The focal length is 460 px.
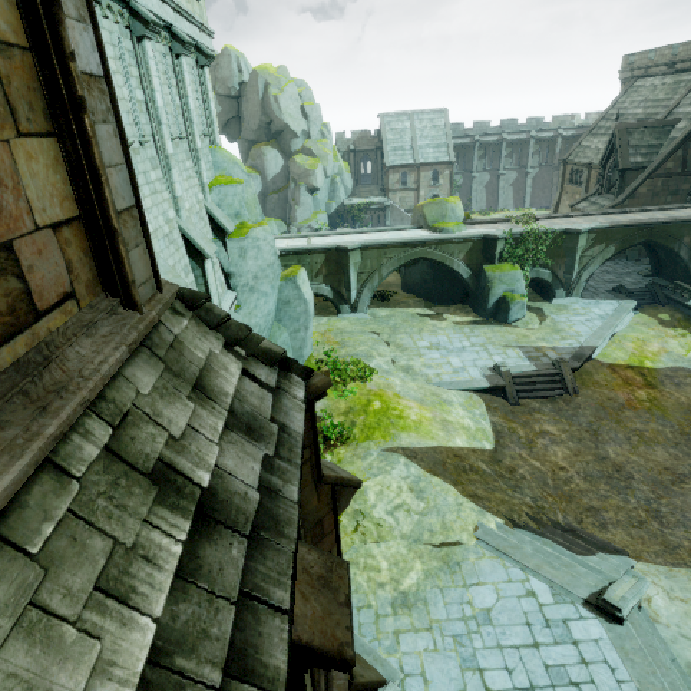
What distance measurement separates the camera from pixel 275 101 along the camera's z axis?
5336 centimetres

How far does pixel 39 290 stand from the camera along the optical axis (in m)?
2.68

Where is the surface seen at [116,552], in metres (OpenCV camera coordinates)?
(-1.13, 1.02, 2.26)

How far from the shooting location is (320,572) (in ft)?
10.6

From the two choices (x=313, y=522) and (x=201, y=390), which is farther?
(x=313, y=522)

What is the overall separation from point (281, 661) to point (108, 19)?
12.3 metres

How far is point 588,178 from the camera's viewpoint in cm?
4331

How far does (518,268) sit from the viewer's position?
2906 cm

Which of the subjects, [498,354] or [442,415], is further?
[498,354]

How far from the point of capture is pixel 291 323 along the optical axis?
64.7 ft

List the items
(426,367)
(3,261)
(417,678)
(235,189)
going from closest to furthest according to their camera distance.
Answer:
(3,261) → (417,678) → (235,189) → (426,367)

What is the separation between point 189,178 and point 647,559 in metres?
18.7

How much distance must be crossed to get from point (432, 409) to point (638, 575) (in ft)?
29.9

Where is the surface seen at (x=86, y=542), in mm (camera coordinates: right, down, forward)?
(-1229, 931, 2168)

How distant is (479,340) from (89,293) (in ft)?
83.4

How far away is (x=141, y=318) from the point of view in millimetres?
3596

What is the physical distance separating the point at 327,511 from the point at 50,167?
496 centimetres

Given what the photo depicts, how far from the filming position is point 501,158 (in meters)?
61.5

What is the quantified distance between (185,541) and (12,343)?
4.75 ft

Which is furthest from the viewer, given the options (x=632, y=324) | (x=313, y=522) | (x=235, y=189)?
(x=632, y=324)

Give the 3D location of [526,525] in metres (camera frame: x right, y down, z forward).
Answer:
(5.95, 5.91, 15.41)

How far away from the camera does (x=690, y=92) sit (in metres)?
36.4

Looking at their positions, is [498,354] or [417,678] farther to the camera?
[498,354]
